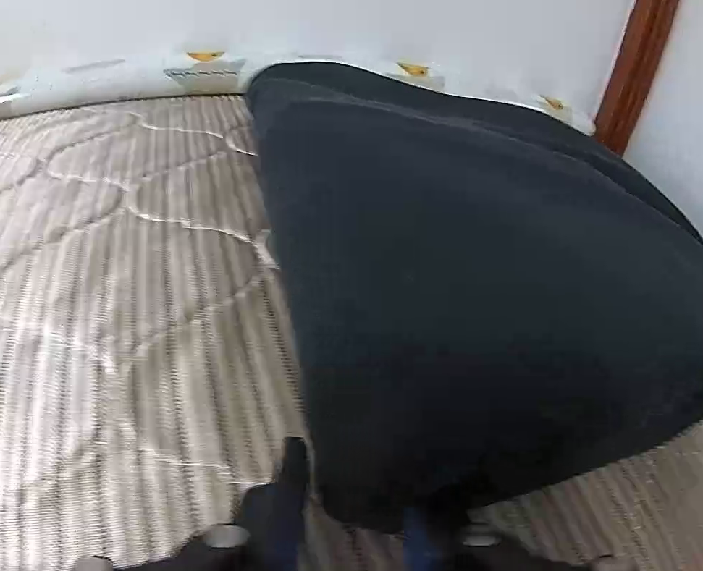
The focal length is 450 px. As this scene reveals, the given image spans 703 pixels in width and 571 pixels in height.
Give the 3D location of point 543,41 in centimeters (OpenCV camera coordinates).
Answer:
(27.9, -36.9, 54.6)

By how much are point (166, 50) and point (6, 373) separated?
1.297ft

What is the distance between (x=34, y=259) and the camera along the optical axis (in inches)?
7.52

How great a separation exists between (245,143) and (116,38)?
0.775ft

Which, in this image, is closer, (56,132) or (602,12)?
(56,132)

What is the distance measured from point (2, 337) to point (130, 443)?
3.44 inches

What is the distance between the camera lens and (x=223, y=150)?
0.31 metres

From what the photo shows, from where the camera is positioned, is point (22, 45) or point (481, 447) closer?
point (481, 447)

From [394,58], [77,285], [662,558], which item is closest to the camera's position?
[662,558]

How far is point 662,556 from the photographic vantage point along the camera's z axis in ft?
0.39

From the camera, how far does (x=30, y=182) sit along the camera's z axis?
24.8cm

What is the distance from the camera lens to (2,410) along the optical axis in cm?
12.6

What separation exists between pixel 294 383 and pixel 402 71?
16.96 inches

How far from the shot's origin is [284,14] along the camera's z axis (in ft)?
1.41

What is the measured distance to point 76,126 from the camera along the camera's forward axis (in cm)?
32.5

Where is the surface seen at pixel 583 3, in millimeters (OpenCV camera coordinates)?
(350, -445, 516)

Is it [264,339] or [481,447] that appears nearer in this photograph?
[481,447]

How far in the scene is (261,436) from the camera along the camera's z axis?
0.14 metres

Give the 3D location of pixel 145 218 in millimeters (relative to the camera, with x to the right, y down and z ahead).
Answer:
(-115, -40, 231)

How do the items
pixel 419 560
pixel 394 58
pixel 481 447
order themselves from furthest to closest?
pixel 394 58 → pixel 481 447 → pixel 419 560

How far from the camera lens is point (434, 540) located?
7.6cm

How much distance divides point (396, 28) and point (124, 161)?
1.214 feet

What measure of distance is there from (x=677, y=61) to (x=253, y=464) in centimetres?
81.1
